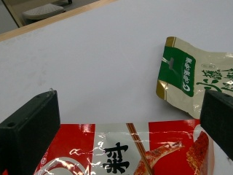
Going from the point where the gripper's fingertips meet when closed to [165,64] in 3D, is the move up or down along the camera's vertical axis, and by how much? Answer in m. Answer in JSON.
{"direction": "up", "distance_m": 0.037}

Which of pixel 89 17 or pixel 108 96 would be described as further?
pixel 89 17

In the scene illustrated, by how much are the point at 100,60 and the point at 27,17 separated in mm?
1852

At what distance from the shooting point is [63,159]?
15.4cm

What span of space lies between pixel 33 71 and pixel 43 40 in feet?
0.304

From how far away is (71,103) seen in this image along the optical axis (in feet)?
0.685

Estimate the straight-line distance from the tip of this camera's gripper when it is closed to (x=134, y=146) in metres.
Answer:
0.061

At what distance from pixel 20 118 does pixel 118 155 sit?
10.8 cm

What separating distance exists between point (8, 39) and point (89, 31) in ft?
0.594

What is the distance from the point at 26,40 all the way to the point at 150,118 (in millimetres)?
303

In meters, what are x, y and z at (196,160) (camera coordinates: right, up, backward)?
(0.064, -0.058, -0.127)

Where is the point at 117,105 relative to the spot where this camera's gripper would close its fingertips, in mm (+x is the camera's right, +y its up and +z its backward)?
(-6, -16, -86)

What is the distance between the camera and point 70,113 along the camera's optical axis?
0.652 feet

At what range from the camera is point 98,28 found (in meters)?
0.329

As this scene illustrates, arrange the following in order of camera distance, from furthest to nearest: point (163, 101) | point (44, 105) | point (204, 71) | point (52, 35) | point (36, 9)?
1. point (36, 9)
2. point (52, 35)
3. point (204, 71)
4. point (163, 101)
5. point (44, 105)

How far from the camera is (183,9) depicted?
0.345 m

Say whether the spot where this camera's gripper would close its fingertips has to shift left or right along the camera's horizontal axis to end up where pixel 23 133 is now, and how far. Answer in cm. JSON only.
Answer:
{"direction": "left", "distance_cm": 4.4}

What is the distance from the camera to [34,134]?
0.225ft

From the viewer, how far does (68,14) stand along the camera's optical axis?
1.416 ft

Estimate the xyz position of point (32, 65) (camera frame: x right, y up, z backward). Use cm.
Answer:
(-14.7, 3.9, -27.2)

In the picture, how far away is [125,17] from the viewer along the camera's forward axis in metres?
0.348

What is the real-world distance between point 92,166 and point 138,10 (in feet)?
1.110

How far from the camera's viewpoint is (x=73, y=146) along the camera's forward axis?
0.161 meters

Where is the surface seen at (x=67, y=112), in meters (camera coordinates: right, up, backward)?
(-0.063, -0.032, -0.200)

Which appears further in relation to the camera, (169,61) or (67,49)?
(67,49)

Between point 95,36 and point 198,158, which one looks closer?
point 198,158

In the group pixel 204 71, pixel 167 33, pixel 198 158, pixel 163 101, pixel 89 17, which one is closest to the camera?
pixel 198 158
